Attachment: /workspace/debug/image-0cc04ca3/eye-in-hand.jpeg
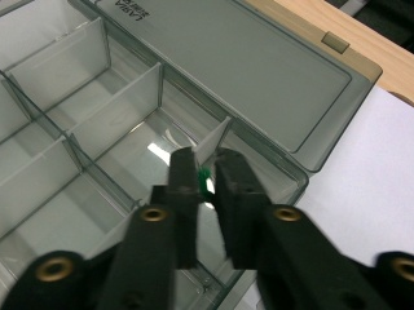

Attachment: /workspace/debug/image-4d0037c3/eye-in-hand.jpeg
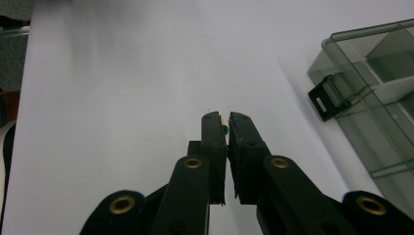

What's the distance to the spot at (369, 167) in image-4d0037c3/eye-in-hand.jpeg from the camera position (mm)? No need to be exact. 149 mm
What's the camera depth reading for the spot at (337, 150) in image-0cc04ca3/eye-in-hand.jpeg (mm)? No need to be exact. 198 mm
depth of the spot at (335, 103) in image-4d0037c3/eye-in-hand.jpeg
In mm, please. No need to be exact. 151 mm
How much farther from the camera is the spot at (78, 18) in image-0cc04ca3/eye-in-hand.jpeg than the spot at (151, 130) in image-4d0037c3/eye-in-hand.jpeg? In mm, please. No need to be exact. 29 mm
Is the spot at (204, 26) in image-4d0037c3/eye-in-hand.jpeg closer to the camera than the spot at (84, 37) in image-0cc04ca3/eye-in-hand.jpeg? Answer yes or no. no
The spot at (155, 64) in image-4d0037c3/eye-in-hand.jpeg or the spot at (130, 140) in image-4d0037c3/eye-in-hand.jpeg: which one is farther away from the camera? the spot at (155, 64) in image-4d0037c3/eye-in-hand.jpeg
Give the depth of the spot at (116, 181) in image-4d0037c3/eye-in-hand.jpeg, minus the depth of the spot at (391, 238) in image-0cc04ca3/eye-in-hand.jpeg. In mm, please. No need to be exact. -36 mm
